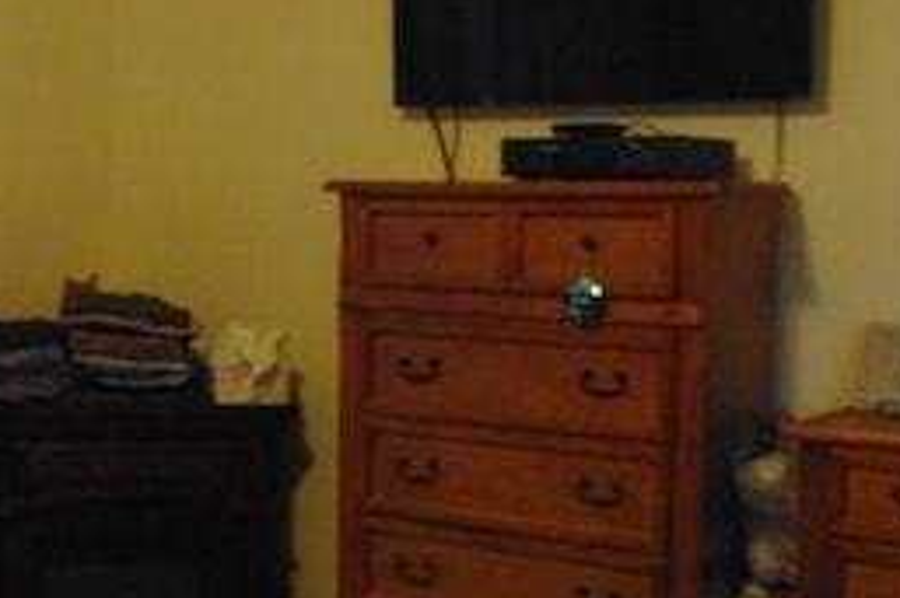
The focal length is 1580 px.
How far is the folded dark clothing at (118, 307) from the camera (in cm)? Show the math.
Edges: (59, 302), (194, 317)
Actual size ≈ 34.8 cm
Size in pixels = √((194 − 59)² + (317 − 302)²) = 136 px
Distance from the camera = focal length × actual size / size in pixels = 1580 × 34.8 / 136 = 404.3 cm
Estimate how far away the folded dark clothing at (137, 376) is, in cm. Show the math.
Edges: (77, 373), (201, 379)
Actual size ≈ 31.1 cm
Size in pixels = √((201 − 77)² + (379 − 373)²) = 124 px
Distance from the camera = focal length × actual size / size in pixels = 1580 × 31.1 / 124 = 396.3 cm
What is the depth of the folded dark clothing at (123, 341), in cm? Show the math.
Edges: (67, 338), (192, 346)
Actual size ≈ 31.5 cm
Size in pixels = √((192 − 67)² + (346 − 338)²) = 125 px
Distance from the camera = focal length × actual size / size in pixels = 1580 × 31.5 / 125 = 398.2 cm
